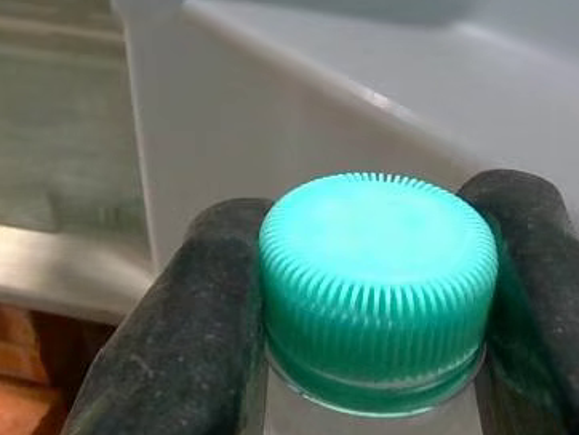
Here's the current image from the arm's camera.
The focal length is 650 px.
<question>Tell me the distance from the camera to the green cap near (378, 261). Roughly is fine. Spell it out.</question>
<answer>seven centimetres</answer>
